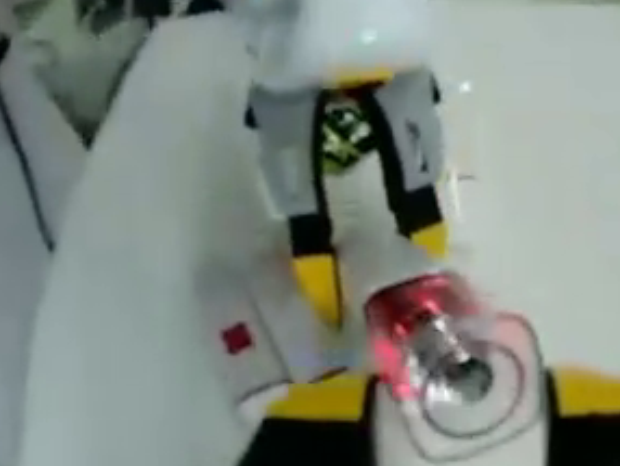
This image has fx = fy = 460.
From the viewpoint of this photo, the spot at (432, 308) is 98 mm away.
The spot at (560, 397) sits 80 mm from the camera.
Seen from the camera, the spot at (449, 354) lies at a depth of 89 mm.
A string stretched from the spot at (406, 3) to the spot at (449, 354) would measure 119 mm.
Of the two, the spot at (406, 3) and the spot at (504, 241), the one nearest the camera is the spot at (406, 3).
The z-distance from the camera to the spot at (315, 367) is 212 mm.
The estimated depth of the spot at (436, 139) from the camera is 218 mm.
